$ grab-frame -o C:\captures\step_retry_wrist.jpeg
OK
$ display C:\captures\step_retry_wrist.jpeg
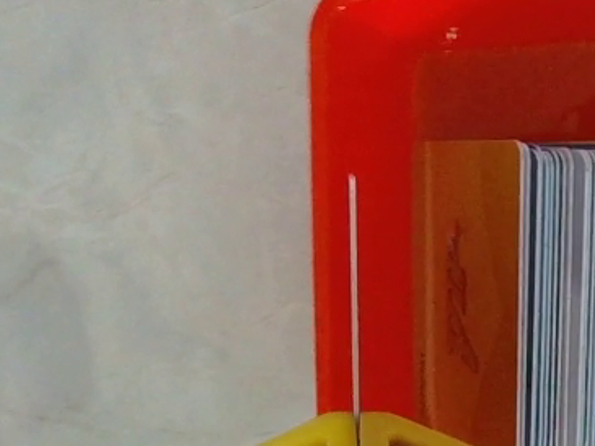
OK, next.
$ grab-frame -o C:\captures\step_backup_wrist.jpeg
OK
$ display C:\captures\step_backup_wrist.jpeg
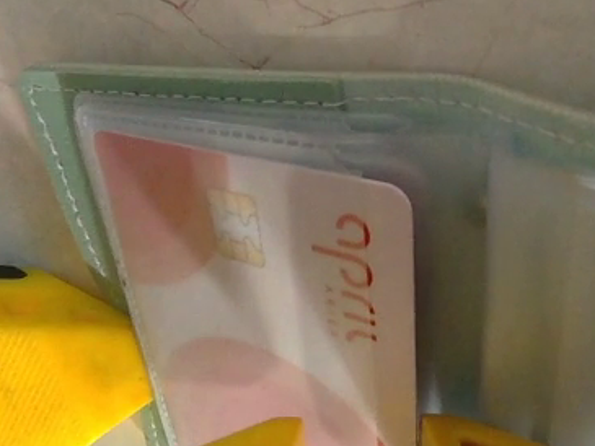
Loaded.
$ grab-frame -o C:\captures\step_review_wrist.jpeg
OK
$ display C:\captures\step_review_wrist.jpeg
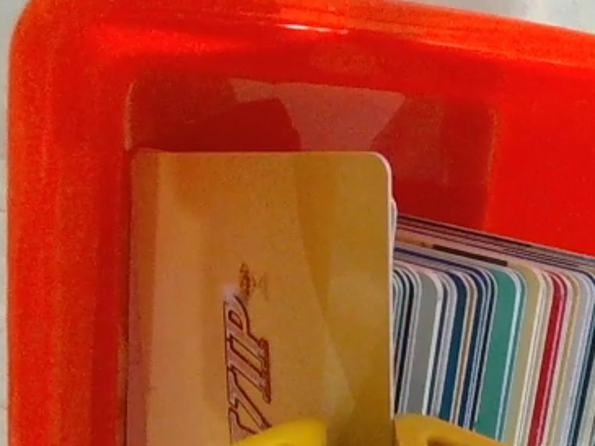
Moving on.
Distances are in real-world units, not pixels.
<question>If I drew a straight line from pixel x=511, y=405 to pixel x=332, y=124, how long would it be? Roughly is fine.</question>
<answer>~6 cm.</answer>
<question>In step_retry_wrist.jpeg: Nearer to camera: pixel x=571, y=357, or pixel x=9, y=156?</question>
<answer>Pixel x=571, y=357.</answer>
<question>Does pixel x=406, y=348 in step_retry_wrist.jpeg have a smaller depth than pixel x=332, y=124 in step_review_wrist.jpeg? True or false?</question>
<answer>False.</answer>
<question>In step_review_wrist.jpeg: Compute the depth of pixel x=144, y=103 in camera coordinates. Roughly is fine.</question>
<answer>~12 cm.</answer>
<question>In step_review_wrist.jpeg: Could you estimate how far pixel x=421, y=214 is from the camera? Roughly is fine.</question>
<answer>~13 cm.</answer>
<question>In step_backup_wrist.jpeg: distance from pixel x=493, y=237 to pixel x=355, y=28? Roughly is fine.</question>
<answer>~3 cm.</answer>
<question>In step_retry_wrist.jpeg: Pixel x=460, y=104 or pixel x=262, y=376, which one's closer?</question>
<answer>Pixel x=460, y=104.</answer>
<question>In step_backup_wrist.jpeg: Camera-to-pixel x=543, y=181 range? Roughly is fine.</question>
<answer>~7 cm.</answer>
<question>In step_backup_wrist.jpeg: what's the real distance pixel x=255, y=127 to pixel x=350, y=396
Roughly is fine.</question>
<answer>~4 cm.</answer>
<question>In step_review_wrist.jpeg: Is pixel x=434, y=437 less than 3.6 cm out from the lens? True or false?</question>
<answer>False.</answer>
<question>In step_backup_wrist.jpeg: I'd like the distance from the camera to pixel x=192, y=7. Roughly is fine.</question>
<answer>~9 cm.</answer>
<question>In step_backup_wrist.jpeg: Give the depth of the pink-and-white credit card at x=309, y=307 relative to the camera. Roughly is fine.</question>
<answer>~9 cm.</answer>
